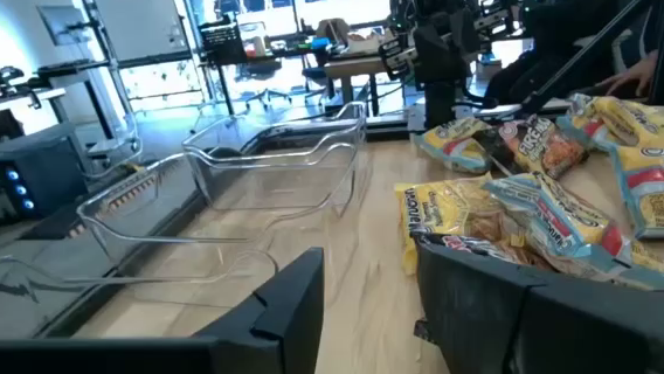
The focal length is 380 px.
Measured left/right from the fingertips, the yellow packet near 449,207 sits 113 millimetres right.
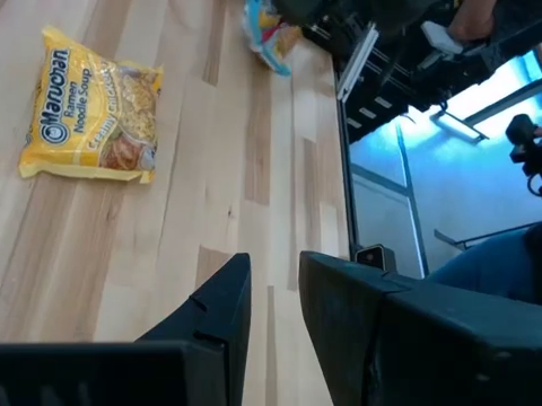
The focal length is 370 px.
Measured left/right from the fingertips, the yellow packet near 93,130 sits 146 millimetres left.
